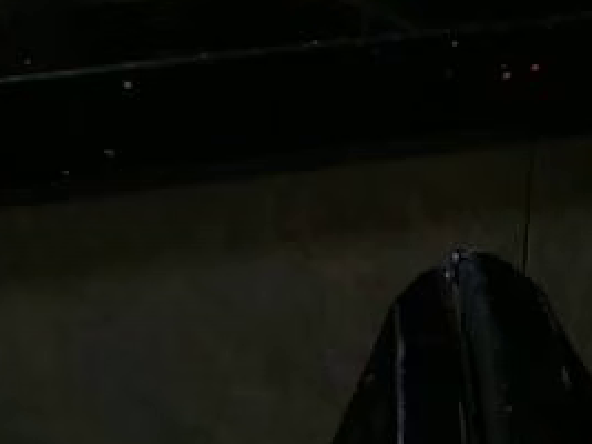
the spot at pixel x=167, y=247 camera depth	0.40m
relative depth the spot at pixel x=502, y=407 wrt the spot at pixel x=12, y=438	-0.37m
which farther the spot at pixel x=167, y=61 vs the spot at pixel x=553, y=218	the spot at pixel x=553, y=218
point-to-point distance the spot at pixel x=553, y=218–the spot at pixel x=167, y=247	0.17m
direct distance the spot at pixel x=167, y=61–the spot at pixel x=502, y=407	0.27m
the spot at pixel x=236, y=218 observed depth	0.39m
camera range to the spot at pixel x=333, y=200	0.39m
